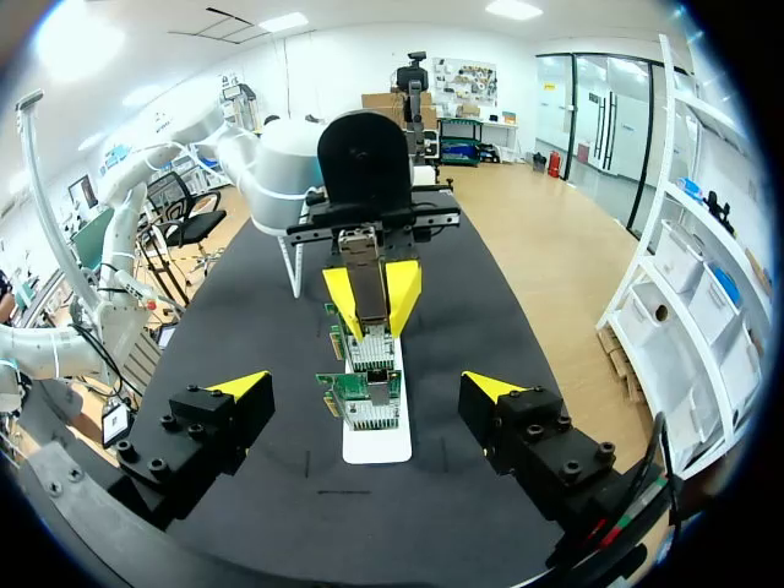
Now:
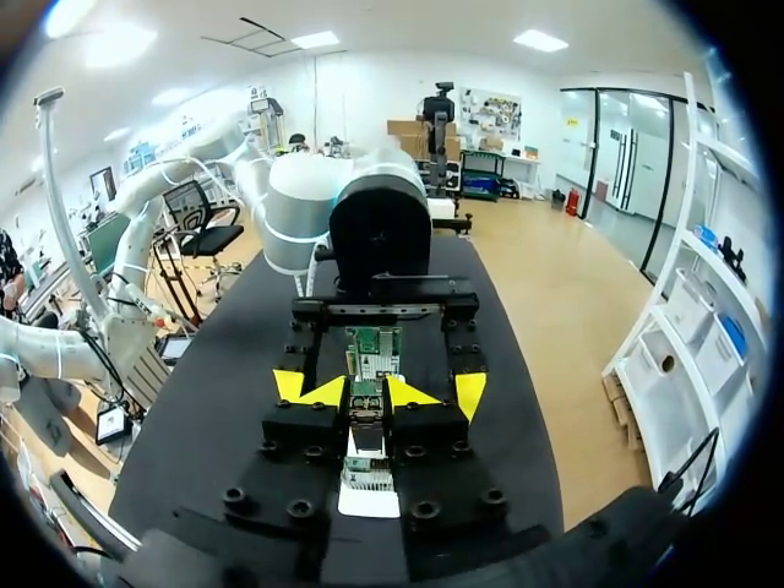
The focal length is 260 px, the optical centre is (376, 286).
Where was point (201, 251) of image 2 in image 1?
[186, 240]
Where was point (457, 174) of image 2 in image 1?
[435, 142]
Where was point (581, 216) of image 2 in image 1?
[563, 177]
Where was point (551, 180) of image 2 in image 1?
[531, 144]
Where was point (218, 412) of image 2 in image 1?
[216, 374]
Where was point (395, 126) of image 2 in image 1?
[369, 99]
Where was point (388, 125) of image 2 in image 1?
[363, 99]
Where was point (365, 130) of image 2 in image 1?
[339, 106]
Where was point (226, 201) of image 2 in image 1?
[205, 190]
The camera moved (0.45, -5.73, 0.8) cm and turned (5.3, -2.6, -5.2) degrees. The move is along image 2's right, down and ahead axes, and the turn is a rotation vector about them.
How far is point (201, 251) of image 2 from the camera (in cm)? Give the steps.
Match in image 1: (186, 240)
Lens distortion: too large to triangulate
Depth by eye ≈ 153.3 cm
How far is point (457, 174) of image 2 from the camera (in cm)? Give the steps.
Match in image 1: (435, 142)
Lens distortion: too large to triangulate
Depth by eye ≈ 317.7 cm
